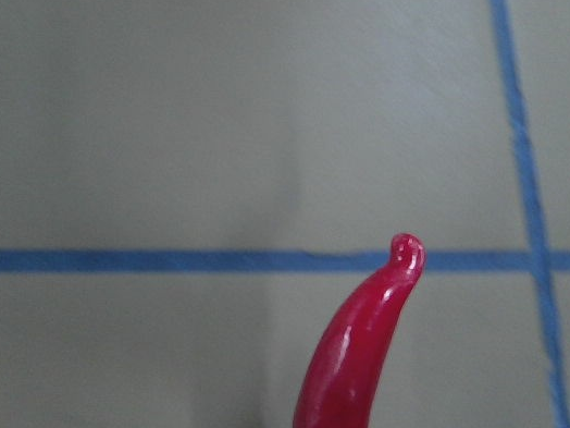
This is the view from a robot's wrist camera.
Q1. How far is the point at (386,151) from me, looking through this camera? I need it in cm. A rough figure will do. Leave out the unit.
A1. 24

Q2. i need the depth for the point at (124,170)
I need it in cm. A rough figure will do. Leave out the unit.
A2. 23

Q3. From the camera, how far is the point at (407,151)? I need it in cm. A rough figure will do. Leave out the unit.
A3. 24

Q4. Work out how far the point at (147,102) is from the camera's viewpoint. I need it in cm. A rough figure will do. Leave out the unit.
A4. 24

